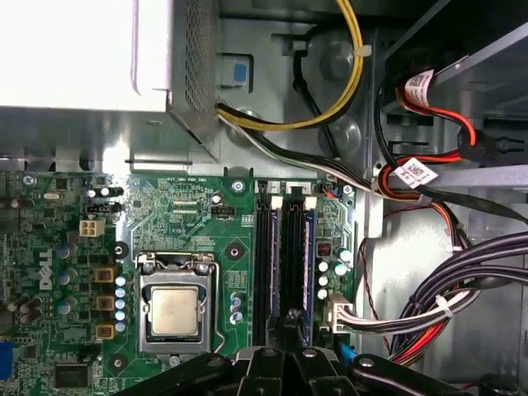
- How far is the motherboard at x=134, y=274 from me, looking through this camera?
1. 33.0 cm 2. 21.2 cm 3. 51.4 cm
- 2. 21.2 cm
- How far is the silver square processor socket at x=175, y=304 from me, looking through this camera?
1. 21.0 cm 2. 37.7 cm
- 1. 21.0 cm
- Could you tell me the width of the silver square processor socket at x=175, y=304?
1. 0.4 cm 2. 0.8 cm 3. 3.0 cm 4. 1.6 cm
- 3. 3.0 cm
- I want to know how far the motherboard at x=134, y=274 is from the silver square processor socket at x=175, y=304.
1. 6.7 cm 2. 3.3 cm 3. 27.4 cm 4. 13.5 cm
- 2. 3.3 cm
